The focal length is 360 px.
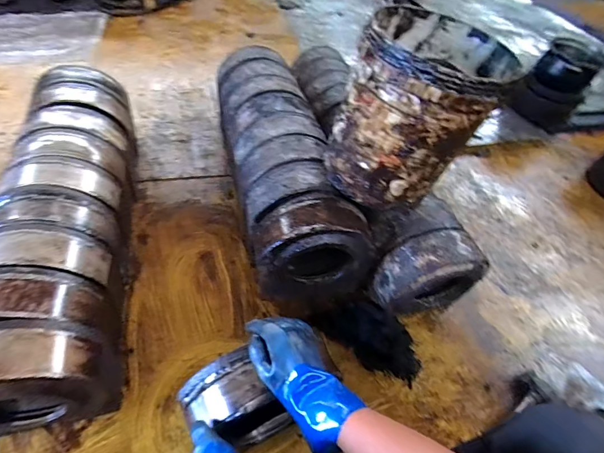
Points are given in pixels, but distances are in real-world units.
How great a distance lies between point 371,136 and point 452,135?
14.8cm

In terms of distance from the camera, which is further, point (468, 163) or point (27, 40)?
point (27, 40)

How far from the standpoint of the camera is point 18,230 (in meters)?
0.696

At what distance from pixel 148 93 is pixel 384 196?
1253 millimetres

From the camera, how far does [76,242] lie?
2.494 feet

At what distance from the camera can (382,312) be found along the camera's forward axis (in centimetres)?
92.1

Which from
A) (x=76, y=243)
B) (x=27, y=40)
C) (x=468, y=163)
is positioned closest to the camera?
(x=76, y=243)

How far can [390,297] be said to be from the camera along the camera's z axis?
0.903m

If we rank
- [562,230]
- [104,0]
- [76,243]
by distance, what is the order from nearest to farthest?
[76,243], [562,230], [104,0]

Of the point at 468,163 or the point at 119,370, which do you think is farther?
the point at 468,163

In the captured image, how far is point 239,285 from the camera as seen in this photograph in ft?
3.297

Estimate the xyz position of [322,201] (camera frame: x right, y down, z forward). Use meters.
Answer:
(0.045, -0.056, 0.832)

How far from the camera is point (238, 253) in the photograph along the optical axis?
1.075m

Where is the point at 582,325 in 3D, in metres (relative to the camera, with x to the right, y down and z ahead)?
(0.799, 0.285, 1.106)

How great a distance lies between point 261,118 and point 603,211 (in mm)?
1370

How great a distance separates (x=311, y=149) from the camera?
97.4cm

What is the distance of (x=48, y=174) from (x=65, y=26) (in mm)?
1539

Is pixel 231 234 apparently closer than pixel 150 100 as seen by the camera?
Yes

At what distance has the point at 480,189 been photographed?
4.657 feet

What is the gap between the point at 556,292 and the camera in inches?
46.89

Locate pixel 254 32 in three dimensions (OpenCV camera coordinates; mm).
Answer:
(-282, -1119, 2066)

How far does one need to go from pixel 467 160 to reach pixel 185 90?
4.117 feet

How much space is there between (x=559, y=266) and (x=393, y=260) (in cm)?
72.1
